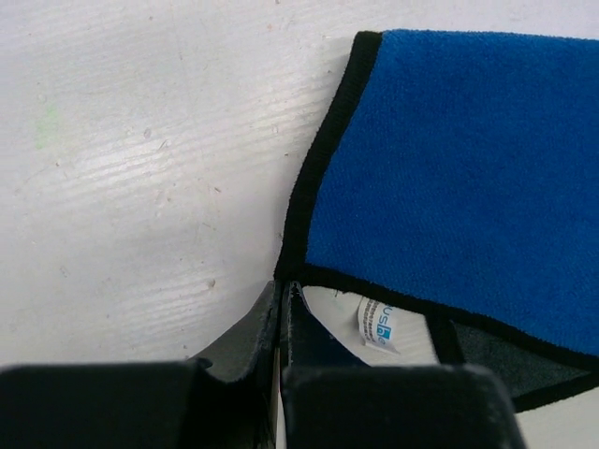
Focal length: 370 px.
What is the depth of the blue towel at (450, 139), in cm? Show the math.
Actual span ~ 11.6 cm
Edge pixels: (437, 313), (459, 32)
Span in the image = sqrt((459 - 437)**2 + (313 - 32)**2) = 282 px
Depth = focal length * actual span / span in the image = 370 * 11.6 / 282 = 15.2 cm
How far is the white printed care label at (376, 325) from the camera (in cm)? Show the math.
Actual span ~ 1.7 cm
Edge pixels: (359, 326), (395, 324)
Span in the image = sqrt((395 - 359)**2 + (326 - 324)**2) = 36 px
Depth = focal length * actual span / span in the image = 370 * 1.7 / 36 = 17.5 cm
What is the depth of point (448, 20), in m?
0.151
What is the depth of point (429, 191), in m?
0.152
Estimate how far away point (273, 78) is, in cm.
14.8
